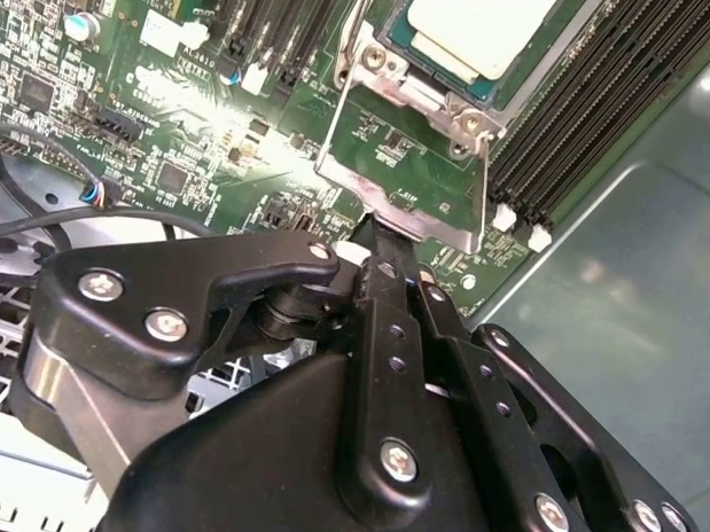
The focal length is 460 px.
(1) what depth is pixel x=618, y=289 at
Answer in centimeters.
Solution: It's roughly 17 cm from the lens.
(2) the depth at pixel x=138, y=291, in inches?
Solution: Close to 3 in.
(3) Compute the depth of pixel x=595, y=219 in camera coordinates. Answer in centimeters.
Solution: Estimated at 20 cm.
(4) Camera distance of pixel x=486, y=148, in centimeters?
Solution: I'd say 19 cm.
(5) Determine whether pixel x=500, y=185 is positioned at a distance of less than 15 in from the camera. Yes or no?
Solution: yes
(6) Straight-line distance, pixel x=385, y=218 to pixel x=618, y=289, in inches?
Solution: The distance is about 4 in.
